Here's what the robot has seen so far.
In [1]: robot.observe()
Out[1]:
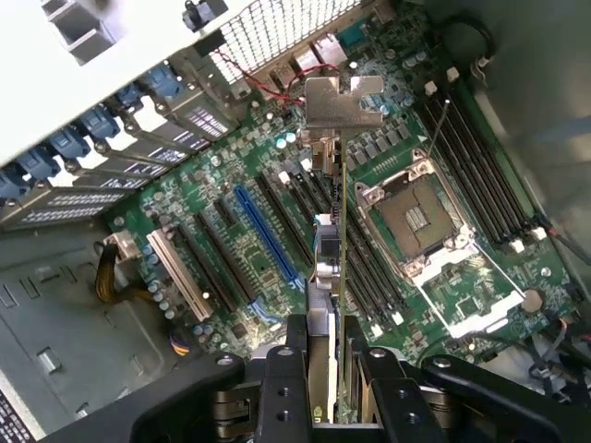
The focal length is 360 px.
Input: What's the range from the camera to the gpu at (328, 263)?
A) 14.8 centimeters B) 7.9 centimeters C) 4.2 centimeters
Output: A) 14.8 centimeters
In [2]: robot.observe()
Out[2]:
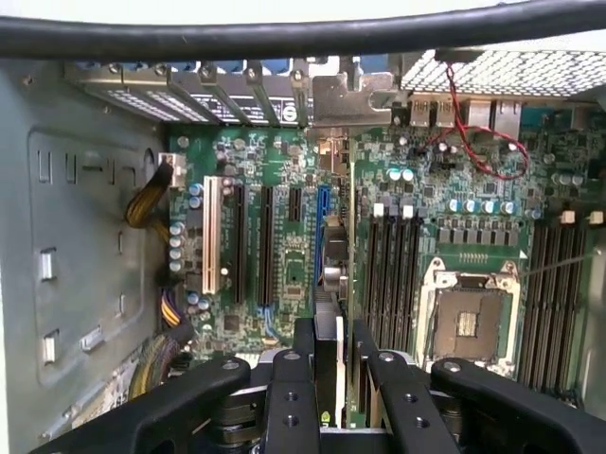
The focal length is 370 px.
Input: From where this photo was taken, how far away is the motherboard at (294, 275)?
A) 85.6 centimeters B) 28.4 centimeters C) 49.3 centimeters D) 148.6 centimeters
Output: B) 28.4 centimeters
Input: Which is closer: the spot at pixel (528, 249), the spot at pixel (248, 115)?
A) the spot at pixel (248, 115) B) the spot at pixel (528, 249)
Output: A) the spot at pixel (248, 115)
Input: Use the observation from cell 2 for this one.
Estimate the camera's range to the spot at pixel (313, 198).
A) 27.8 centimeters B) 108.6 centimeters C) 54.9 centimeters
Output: A) 27.8 centimeters
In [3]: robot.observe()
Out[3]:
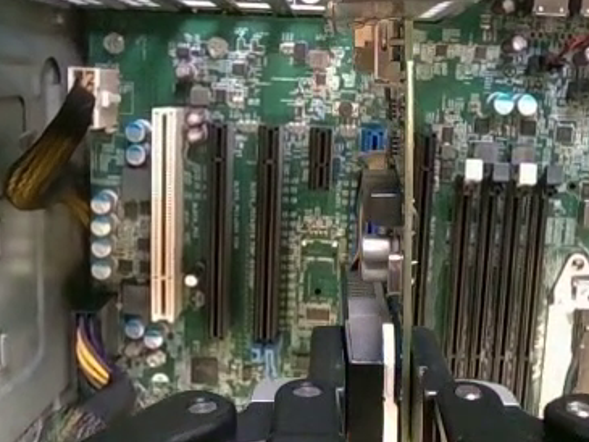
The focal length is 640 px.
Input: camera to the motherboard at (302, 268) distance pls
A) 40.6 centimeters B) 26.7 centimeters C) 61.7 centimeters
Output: B) 26.7 centimeters
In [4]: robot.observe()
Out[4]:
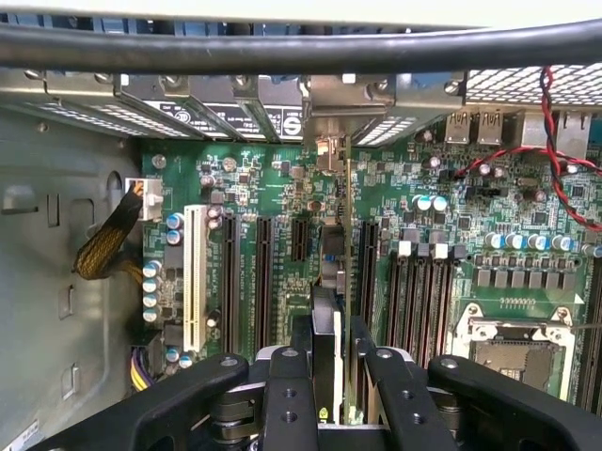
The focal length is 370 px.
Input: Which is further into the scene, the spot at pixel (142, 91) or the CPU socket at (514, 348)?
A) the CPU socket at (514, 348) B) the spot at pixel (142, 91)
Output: A) the CPU socket at (514, 348)
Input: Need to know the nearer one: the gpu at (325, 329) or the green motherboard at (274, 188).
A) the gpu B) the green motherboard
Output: A) the gpu
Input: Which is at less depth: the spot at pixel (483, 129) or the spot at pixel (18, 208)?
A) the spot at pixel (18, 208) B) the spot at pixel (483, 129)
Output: A) the spot at pixel (18, 208)
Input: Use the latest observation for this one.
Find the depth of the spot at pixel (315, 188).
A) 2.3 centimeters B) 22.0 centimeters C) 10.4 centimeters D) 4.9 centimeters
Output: B) 22.0 centimeters
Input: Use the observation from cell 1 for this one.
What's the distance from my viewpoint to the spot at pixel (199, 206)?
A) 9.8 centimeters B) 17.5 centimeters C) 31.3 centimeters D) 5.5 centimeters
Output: C) 31.3 centimeters
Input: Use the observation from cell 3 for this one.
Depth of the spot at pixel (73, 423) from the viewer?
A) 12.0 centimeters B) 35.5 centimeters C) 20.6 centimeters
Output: C) 20.6 centimeters
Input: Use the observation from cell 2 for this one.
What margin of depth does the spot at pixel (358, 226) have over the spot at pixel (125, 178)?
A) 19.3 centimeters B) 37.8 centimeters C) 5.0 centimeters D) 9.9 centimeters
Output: C) 5.0 centimeters
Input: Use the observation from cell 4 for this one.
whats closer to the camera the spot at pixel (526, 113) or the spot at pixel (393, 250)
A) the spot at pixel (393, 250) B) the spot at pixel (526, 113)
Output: B) the spot at pixel (526, 113)
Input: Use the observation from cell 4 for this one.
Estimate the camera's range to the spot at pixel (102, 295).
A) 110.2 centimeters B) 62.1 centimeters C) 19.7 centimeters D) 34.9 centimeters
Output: C) 19.7 centimeters
